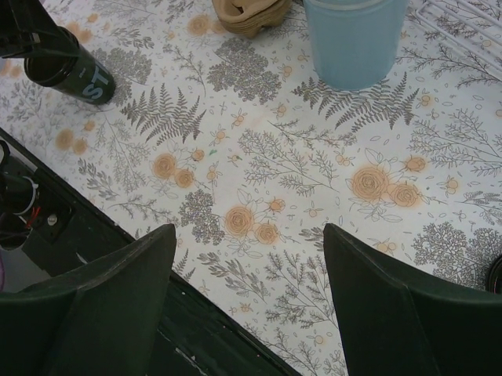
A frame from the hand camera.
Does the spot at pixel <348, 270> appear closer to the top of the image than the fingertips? No.
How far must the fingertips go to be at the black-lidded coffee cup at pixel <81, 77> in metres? 0.430 m.
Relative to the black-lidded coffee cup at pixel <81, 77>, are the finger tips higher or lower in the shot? Lower.
